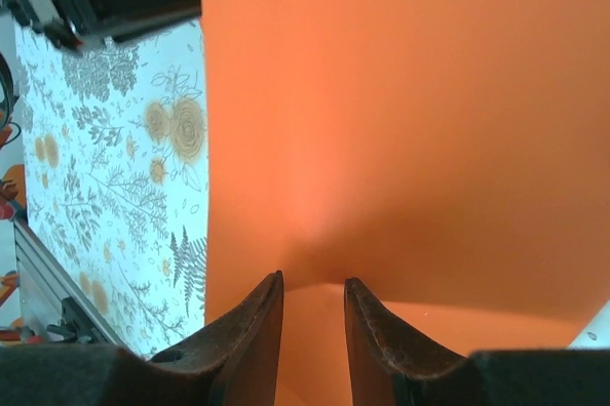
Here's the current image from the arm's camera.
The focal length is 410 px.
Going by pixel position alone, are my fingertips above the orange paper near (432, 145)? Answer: Nope.
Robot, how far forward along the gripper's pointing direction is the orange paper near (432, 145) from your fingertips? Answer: The orange paper near (432, 145): 1.2 in.
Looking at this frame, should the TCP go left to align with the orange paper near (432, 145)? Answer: Nope.
